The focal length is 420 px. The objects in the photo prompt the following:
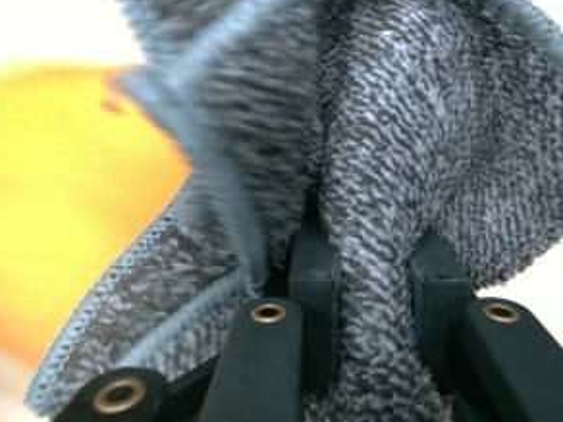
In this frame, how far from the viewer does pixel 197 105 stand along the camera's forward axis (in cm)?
8.0

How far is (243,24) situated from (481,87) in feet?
0.18

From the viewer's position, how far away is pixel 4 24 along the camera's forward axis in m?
0.32

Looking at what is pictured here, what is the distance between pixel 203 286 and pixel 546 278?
0.17 m

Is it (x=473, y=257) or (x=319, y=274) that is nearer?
(x=319, y=274)

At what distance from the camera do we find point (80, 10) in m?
0.31

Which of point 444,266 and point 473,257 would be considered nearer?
point 444,266

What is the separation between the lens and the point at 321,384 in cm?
7.4

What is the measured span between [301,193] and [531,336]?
0.171 ft

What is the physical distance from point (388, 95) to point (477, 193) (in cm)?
3.5

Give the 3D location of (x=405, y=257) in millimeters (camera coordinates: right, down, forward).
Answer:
(25, 9, 82)

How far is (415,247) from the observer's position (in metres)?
0.08

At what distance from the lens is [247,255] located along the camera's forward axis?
90 mm

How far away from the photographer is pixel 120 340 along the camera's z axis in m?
0.09

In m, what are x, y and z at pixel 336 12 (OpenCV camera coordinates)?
(0.012, -0.043, 0.090)

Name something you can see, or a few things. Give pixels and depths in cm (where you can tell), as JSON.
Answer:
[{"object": "knitted grey cloth", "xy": [415, 153], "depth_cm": 8.3}, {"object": "plush", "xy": [22, 182]}]

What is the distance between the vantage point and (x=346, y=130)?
0.09m
